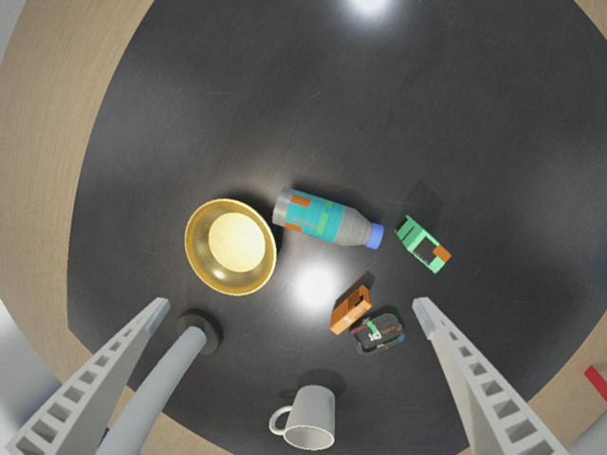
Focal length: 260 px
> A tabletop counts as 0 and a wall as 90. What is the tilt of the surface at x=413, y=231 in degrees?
90
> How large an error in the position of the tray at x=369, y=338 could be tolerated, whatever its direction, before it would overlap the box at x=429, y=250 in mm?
97
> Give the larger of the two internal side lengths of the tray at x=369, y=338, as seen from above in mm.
61
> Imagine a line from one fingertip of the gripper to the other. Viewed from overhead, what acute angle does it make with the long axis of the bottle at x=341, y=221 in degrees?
18
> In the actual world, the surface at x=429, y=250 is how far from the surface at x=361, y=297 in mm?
113
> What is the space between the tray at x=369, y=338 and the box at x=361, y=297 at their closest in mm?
22
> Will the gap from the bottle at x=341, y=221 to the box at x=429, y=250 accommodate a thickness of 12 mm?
Yes.
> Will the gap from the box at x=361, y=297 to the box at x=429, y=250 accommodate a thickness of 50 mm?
Yes.
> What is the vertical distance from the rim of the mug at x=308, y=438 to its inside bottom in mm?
95
